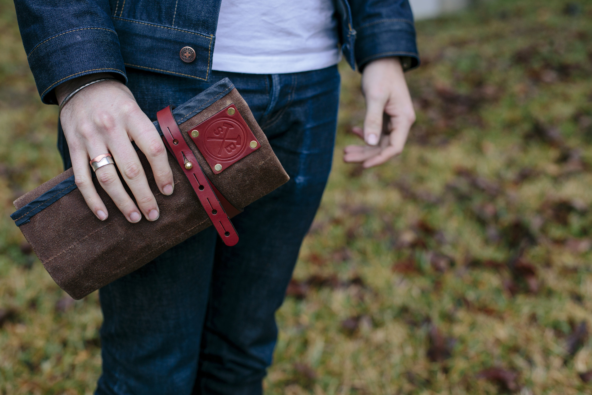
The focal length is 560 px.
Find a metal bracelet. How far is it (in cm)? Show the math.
Position in the image: (81, 89)
Edges: (57, 112), (112, 77)
Apparent size = √((112 - 57)² + (112 - 77)²) = 65 px
True size ≈ 7.5 cm
Depth = focal length × true size / apparent size = 560 × 7.5 / 65 = 64.6 cm
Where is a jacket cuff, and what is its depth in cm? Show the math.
Position in the image: (74, 58)
Edges: (32, 71), (118, 44)
Apparent size = √((118 - 32)² + (71 - 44)²) = 90 px
True size ≈ 10.4 cm
Depth = focal length × true size / apparent size = 560 × 10.4 / 90 = 64.7 cm
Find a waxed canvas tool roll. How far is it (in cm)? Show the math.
Position in the image: (140, 241)
Edges: (40, 258), (267, 142)
Apparent size = √((267 - 40)² + (258 - 142)²) = 255 px
True size ≈ 31.0 cm
Depth = focal length × true size / apparent size = 560 × 31.0 / 255 = 68.1 cm
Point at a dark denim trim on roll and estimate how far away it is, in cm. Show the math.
Position in the image: (179, 117)
Edges: (13, 218), (230, 82)
Apparent size = √((230 - 13)² + (218 - 82)²) = 256 px
True size ≈ 30.8 cm
Depth = focal length × true size / apparent size = 560 × 30.8 / 256 = 67.4 cm
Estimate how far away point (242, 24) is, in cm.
72.3
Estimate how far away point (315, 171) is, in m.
0.881
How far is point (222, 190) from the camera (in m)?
0.695
